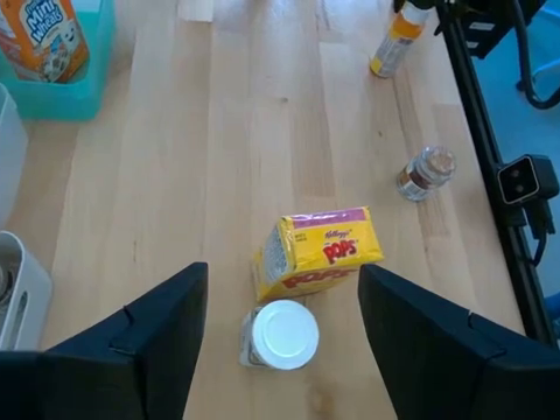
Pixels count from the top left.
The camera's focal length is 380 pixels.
farther from viewpoint the white-capped seasoning jar @ 286,334 vs the point at 541,54:
point at 541,54
distance the point at 541,54 to the white-capped seasoning jar @ 286,334 (centimeters):
220.1
the point at 177,190 camera range (centimeters):
38.8
distant one of the point at 436,131, the point at 39,156:
point at 436,131
the point at 210,57 observed depth (centimeters):
46.5
depth at the point at 375,177 (centimeters):
44.3
